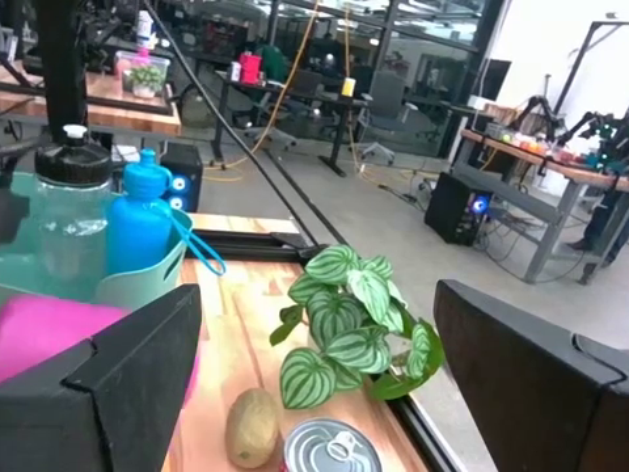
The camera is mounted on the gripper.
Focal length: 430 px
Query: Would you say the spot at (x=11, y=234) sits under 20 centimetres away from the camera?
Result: no
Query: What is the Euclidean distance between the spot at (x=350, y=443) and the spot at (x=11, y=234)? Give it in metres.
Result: 0.323 metres
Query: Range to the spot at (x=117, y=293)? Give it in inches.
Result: 16.0 inches
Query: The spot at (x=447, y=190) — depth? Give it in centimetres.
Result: 353.6 centimetres
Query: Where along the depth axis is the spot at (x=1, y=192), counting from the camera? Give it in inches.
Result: 10.0 inches
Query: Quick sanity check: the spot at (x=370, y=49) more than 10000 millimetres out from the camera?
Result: no
